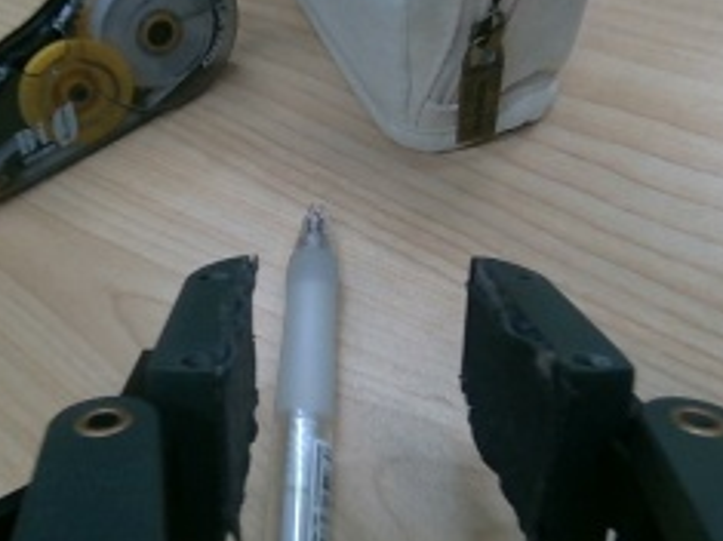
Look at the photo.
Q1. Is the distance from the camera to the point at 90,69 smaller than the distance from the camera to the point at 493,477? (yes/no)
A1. No

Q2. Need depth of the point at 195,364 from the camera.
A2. Approximately 7.2 cm

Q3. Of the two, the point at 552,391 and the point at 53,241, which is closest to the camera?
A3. The point at 552,391

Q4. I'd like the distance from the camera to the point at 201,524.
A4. Approximately 7.6 cm

